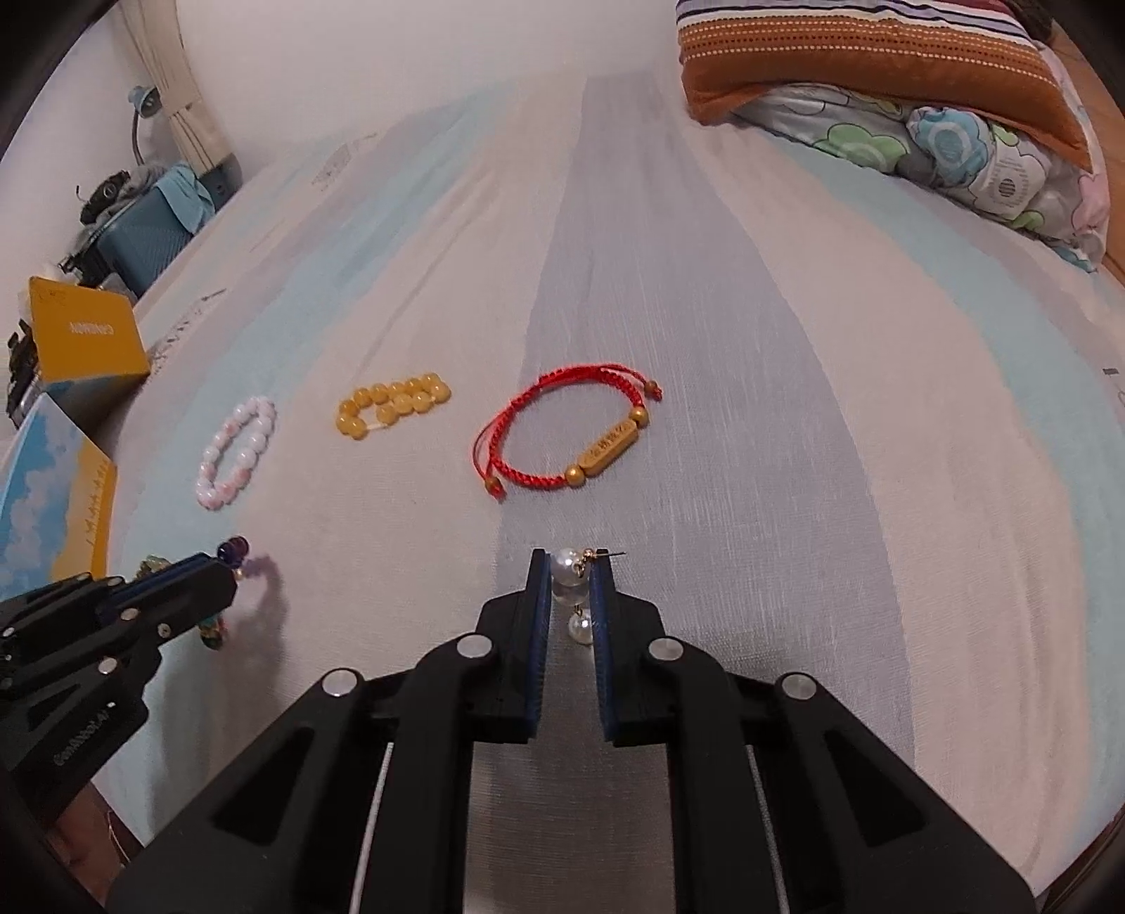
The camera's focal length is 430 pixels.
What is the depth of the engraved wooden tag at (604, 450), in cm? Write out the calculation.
Real size: about 2.9 cm
Opposite edges: (582, 470), (636, 424)
Size in the image = sqrt((636 - 582)^2 + (470 - 424)^2) = 71 px
Depth = focal length * real size / size in the image = 430 * 2.9 / 71 = 17.6 cm
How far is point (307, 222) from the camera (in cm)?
48.6
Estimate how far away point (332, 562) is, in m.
0.16
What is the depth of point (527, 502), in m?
0.16
